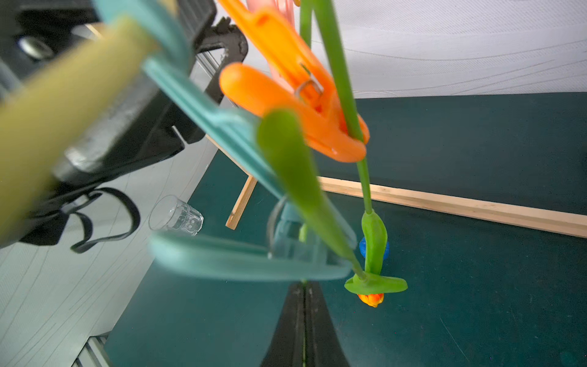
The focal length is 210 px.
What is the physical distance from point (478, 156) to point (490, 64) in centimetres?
17.1

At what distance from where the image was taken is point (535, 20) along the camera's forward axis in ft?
1.043

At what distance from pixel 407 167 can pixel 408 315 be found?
238 millimetres

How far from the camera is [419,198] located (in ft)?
1.089

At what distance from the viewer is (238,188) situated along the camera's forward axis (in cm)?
55.3

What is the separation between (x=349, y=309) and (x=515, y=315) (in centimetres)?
20.5

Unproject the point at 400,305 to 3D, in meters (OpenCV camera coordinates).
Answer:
(0.151, 0.173, 0.304)

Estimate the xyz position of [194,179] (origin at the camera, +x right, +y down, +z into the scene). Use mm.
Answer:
(-337, -2, 664)

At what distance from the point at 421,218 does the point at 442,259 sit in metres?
0.065

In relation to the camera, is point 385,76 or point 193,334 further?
point 385,76

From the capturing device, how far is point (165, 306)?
458 millimetres

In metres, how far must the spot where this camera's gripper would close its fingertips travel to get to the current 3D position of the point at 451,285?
0.308

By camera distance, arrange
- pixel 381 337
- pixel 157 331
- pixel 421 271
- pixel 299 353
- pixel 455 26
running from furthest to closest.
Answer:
pixel 157 331 > pixel 455 26 > pixel 421 271 > pixel 381 337 > pixel 299 353

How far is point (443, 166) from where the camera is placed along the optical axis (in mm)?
380

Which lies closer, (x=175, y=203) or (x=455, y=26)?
(x=455, y=26)

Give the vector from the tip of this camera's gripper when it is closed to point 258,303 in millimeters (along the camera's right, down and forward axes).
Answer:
(-75, 165, 286)

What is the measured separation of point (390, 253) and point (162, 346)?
47.8 cm

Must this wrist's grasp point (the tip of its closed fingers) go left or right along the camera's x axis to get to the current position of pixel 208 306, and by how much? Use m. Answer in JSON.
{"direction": "left", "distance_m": 0.185}

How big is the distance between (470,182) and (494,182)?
32 millimetres

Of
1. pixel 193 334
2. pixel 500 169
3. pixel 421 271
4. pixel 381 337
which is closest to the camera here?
pixel 381 337

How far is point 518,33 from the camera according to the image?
1.111 feet

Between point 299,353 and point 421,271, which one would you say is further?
point 421,271

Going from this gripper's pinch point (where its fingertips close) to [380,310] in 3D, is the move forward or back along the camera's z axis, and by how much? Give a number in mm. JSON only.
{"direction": "forward", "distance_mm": 215}

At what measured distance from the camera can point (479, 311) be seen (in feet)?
0.886

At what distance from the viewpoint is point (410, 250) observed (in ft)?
1.094

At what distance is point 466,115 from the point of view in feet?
1.354

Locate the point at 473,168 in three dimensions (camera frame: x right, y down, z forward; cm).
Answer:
(30.5, -1.8, 35.8)
